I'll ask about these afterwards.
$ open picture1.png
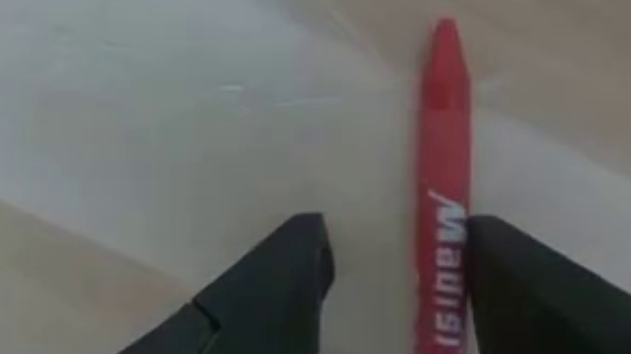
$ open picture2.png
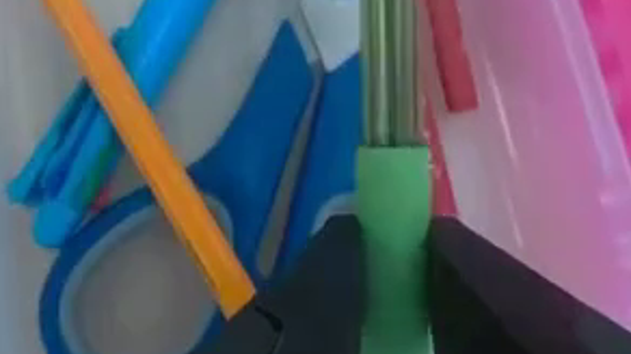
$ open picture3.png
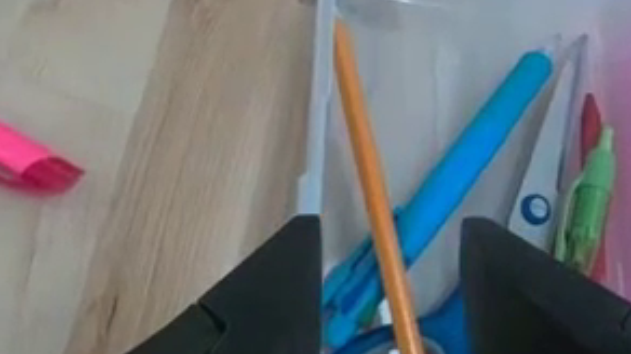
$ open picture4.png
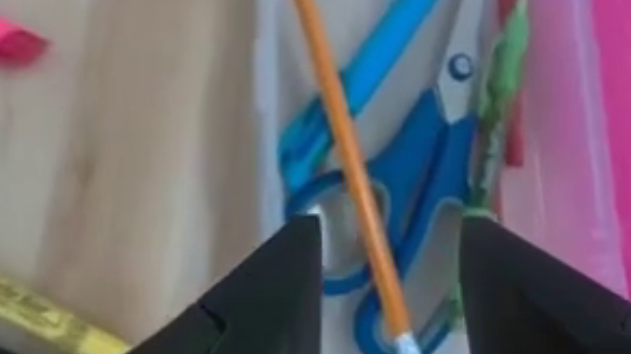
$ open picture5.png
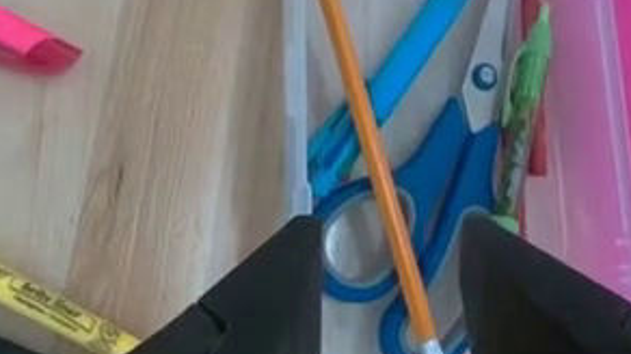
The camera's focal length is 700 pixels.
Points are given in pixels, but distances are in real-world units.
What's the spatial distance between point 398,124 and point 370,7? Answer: 0.048 m.
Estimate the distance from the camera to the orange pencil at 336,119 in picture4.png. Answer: 0.244 m.
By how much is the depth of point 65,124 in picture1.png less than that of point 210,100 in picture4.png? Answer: 0.146 m.
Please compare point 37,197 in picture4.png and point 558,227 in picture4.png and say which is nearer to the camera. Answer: Point 37,197 in picture4.png.
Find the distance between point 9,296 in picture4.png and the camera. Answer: 0.210 m.
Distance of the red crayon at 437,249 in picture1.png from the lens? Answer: 0.105 m.
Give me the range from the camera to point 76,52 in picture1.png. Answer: 0.102 m.
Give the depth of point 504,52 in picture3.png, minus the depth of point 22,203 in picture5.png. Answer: 0.049 m.
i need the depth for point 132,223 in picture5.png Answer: 0.232 m.
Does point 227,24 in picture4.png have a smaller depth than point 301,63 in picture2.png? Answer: No.
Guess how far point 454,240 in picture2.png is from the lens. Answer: 0.096 m.
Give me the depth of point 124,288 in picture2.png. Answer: 0.152 m.
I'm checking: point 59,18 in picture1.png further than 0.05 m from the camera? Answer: Yes.
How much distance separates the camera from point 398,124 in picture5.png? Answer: 0.268 m.
